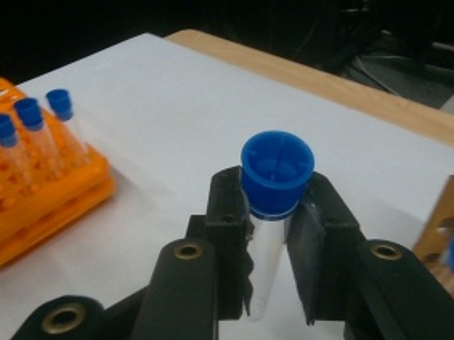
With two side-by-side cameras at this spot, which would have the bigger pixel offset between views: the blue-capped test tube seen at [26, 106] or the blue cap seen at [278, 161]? the blue cap
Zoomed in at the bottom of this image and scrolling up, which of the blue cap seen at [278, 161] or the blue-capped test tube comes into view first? the blue cap
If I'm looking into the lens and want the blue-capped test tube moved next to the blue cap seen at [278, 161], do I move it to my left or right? left
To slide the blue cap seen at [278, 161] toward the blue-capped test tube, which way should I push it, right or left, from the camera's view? left
